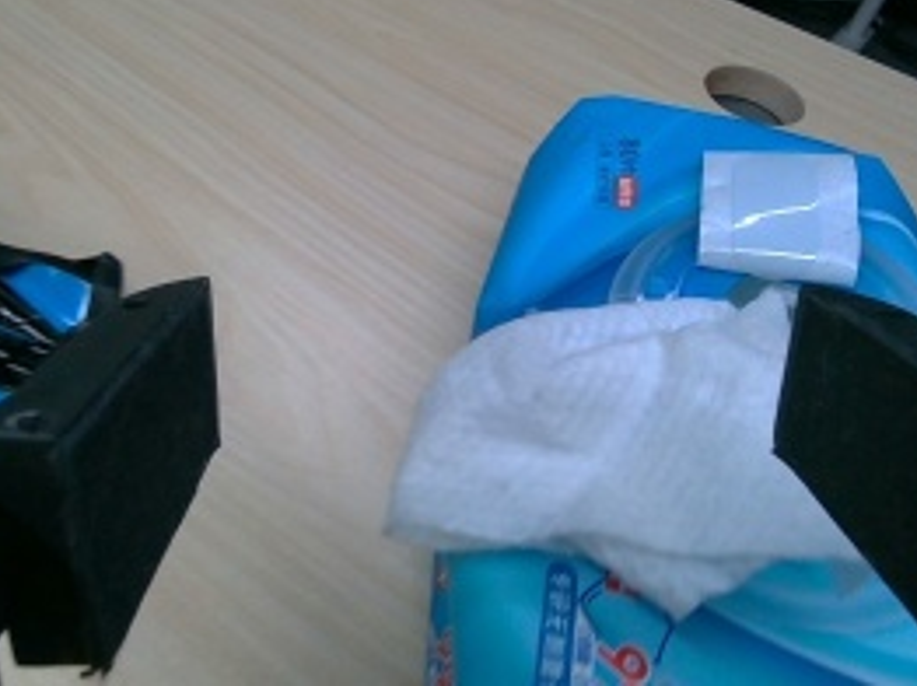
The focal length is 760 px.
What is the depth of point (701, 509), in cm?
13.7
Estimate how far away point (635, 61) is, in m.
0.379
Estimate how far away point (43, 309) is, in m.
0.206
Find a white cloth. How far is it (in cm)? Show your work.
Position in the image: (589, 449)
Opposite edges: (598, 311), (627, 582)
Size in pixels = sqrt((627 - 598)^2 + (582 - 311)^2) = 273 px
Actual size: about 5.5 cm
Distance = focal length * actual size / size in pixels = 760 * 5.5 / 273 = 15.3 cm
